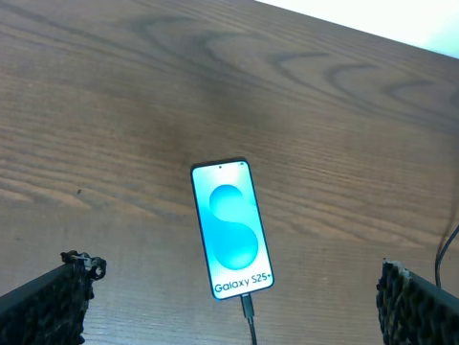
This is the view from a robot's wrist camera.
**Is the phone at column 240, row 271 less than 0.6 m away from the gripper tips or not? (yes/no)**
yes

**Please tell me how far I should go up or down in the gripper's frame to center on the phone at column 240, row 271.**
down by 0.192 m

